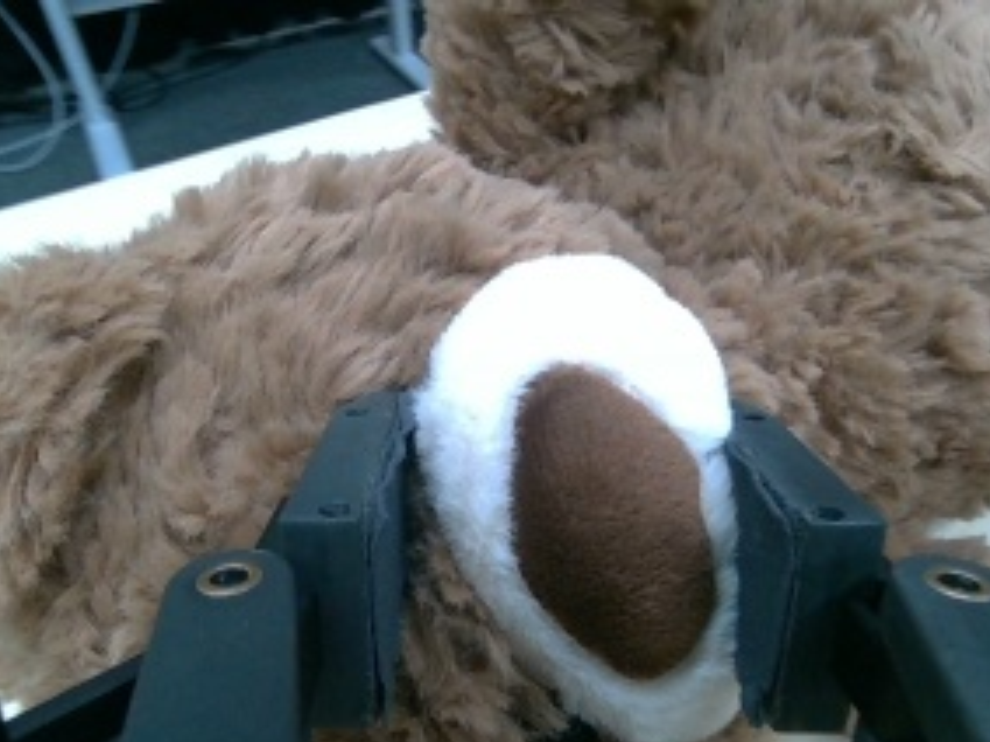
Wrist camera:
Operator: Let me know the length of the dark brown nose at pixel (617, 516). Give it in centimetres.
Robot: 3.3
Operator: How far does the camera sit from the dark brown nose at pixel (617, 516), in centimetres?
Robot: 8.7
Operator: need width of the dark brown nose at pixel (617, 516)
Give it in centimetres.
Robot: 2.1
